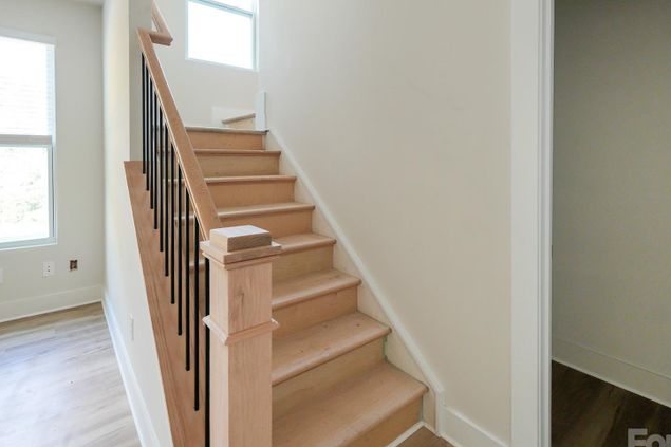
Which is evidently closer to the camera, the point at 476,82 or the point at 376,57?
the point at 476,82

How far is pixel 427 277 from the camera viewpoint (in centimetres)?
178

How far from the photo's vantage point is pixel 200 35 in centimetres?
345

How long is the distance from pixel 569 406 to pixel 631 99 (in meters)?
1.61

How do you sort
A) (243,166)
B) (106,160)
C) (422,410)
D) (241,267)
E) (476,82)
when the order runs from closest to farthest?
(241,267) → (476,82) → (422,410) → (243,166) → (106,160)

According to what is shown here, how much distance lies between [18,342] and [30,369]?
45cm

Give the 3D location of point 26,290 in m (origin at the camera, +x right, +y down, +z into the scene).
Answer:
(-2.53, 0.54, 2.81)

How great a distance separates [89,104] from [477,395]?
11.6 feet

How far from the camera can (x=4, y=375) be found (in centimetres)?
209

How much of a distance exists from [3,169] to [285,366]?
2840 mm

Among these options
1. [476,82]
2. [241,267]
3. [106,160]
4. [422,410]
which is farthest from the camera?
[106,160]

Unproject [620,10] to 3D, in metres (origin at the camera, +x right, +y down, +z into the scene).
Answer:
(1.48, -1.13, 1.97)

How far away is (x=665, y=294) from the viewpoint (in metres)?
2.02

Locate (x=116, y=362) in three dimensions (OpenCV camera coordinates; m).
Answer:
(-1.42, 0.89, 2.29)

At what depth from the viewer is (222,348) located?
89cm

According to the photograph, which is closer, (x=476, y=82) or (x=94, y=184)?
(x=476, y=82)

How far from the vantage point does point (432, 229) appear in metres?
1.73

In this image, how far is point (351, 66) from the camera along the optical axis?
2083 mm

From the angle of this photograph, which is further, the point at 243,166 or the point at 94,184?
the point at 94,184

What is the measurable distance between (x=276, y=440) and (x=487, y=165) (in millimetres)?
1344

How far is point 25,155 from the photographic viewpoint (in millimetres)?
2727

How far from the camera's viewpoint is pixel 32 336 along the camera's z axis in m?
2.54

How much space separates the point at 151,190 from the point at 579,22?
99.1 inches
